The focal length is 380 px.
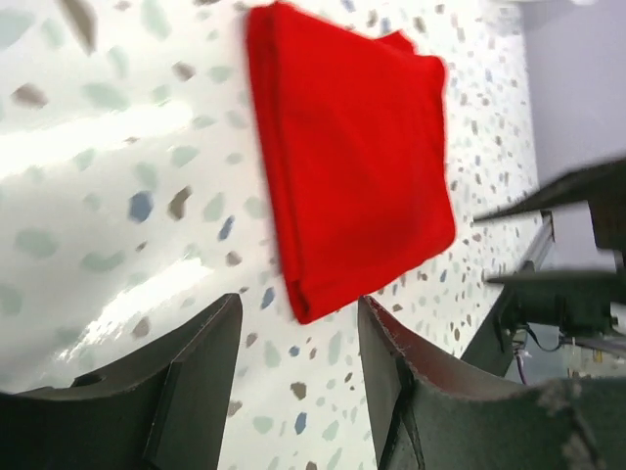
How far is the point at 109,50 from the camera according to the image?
0.186 m

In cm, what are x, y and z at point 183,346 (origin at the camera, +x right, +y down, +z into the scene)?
(-3.3, 2.6, 9.1)

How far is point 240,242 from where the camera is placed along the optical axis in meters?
0.245

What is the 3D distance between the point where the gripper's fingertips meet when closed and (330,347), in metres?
0.176

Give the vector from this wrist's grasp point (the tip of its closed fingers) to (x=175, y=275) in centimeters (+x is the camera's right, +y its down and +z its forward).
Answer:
(-7.3, -0.3, 6.5)

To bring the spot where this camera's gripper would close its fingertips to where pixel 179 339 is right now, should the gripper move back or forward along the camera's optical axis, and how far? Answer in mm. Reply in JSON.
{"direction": "back", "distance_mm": 53}

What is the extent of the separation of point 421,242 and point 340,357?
12.9cm

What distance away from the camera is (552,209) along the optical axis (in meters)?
0.230

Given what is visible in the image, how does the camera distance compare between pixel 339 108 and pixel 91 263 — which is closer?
pixel 91 263

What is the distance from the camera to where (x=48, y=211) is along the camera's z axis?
16.9 centimetres

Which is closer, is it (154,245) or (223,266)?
(154,245)

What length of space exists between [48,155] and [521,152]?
2.372 feet

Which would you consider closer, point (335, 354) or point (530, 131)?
point (335, 354)

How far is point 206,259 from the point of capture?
0.748ft

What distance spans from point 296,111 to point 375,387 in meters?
0.199

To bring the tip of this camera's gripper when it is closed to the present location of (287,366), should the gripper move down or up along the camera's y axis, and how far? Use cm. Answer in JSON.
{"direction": "down", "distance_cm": 6.9}

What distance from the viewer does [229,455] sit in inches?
9.55

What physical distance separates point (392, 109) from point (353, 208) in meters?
0.096

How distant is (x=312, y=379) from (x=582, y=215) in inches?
30.30

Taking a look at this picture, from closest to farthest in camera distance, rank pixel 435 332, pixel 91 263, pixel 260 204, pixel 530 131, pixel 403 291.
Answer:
pixel 91 263, pixel 260 204, pixel 403 291, pixel 435 332, pixel 530 131

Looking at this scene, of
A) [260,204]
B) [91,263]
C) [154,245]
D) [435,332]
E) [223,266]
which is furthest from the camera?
[435,332]

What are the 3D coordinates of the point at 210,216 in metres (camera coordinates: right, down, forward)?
(-0.065, -0.013, 0.229)

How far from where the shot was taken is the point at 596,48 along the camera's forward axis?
66.3 cm

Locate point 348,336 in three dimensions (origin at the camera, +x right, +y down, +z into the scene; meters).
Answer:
(0.025, 0.084, 0.328)

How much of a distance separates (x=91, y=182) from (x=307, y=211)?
0.133 meters

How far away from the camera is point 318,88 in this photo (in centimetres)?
26.5

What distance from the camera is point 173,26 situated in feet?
0.690
